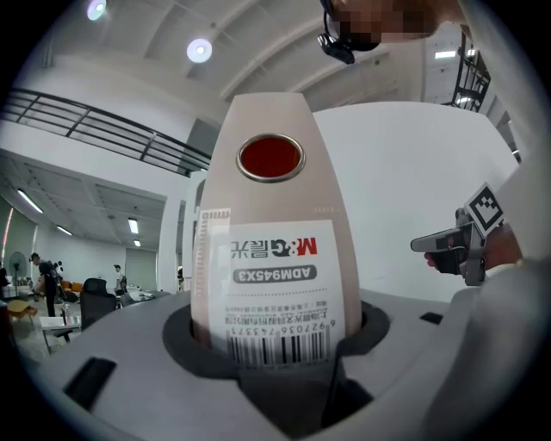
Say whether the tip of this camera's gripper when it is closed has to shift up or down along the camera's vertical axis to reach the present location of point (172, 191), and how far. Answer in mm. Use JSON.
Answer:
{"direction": "up", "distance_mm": 483}

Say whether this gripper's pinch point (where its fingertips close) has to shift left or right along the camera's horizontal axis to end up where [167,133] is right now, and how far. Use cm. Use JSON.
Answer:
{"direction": "left", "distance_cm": 224.9}

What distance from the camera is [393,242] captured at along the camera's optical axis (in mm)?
753

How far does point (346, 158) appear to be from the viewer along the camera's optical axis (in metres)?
1.094

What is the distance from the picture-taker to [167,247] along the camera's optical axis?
1.509 metres

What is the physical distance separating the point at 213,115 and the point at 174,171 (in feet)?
7.531

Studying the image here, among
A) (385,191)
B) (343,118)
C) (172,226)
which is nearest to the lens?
(385,191)

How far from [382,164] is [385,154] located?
4.58 inches

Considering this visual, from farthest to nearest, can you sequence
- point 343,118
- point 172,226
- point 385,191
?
point 172,226 → point 343,118 → point 385,191

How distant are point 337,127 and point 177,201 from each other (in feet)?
8.121

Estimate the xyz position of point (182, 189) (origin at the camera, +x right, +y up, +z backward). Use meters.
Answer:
(-1.585, 0.499, -1.871)

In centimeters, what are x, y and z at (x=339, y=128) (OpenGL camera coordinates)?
(70.9, 101.6, -120.8)

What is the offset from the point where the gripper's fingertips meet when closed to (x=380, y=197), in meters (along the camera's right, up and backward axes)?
(0.821, 0.221, -0.755)

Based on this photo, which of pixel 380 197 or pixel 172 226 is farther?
pixel 172 226

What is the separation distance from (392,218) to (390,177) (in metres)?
0.358

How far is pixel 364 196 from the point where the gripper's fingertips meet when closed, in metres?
1.116

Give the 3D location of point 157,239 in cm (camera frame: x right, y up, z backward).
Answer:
(-181.0, -32.1, -154.5)

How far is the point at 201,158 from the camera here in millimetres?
2494

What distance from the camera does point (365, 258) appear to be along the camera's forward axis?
0.837m

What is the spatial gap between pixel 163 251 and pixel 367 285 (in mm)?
2345

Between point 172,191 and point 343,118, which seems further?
point 172,191

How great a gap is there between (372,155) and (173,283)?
277.0 centimetres

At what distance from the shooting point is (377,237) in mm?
825

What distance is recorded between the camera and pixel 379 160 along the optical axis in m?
0.923

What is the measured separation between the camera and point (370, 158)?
3.174 feet

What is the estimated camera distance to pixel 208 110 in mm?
2788

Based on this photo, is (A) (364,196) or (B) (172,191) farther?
(B) (172,191)
